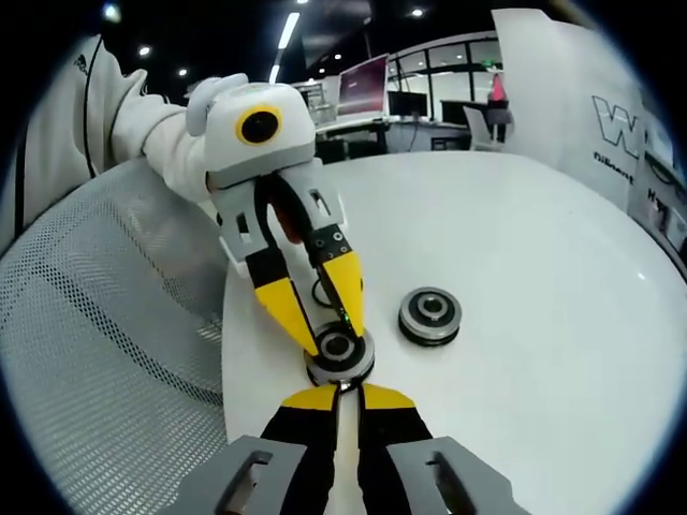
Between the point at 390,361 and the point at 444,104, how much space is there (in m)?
3.818

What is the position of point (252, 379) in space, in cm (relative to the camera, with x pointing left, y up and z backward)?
(6.3, -7.1, -13.1)

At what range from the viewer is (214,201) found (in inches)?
5.31

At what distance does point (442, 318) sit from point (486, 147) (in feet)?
6.423

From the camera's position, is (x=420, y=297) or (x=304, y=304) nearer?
(x=420, y=297)

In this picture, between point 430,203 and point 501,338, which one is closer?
point 501,338

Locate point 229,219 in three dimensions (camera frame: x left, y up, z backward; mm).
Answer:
(77, 35, -132)

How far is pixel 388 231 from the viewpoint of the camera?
0.255m

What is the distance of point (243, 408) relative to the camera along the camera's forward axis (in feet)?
0.374

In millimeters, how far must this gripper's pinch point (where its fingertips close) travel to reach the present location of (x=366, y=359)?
17

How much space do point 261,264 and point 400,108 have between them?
108.34 inches

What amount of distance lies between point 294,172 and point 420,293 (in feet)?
0.408

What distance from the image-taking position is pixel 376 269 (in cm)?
20.3

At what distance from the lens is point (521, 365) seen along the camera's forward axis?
0.110 meters

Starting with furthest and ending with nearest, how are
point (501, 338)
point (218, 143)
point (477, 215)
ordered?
1. point (477, 215)
2. point (501, 338)
3. point (218, 143)

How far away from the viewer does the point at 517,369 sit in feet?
0.356

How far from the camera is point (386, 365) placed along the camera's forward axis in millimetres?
131

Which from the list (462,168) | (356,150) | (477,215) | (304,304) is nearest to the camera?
(304,304)

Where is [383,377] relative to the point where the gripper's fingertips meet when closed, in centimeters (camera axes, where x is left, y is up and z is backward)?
(-1.9, -0.1, 0.0)

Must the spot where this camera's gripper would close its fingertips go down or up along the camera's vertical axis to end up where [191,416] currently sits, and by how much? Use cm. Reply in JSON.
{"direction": "down", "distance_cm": 4.7}

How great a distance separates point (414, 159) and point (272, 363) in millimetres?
597

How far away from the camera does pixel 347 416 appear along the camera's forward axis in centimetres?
10.9

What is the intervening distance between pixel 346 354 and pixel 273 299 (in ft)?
0.163

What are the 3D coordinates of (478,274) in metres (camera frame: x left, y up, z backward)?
(-0.121, -0.001, -0.183)

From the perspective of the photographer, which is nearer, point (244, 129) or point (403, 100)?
point (244, 129)

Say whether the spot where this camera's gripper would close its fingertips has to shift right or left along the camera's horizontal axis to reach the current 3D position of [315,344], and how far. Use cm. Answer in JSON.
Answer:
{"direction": "left", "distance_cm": 2.1}

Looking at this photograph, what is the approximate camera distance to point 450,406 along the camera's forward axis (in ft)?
0.340
